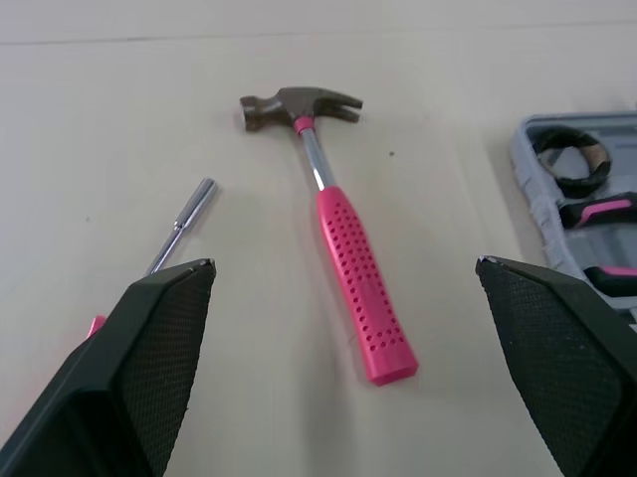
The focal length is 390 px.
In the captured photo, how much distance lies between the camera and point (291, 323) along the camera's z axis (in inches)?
7.57

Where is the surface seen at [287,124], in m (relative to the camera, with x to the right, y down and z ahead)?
(-0.018, -0.074, 0.253)

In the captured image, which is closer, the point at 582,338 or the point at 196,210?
the point at 582,338

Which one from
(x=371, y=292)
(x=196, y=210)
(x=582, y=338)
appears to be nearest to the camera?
(x=582, y=338)

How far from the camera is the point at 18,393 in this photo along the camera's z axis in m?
0.17

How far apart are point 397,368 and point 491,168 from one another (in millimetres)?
143

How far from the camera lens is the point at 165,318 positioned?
0.07 m

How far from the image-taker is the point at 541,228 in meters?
0.22

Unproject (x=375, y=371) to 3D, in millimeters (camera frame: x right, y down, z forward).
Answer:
(27, 59, 173)

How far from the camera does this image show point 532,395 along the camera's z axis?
78 mm

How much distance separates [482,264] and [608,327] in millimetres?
41

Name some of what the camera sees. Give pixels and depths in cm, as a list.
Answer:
- metal shaft (184, 224): 21.3 cm

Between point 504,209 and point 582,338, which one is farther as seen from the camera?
point 504,209

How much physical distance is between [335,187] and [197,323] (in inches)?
5.70

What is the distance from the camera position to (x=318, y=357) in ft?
0.61

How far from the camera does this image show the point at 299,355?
0.18 meters

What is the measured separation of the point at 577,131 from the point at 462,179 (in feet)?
0.25

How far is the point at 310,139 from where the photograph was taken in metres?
0.24
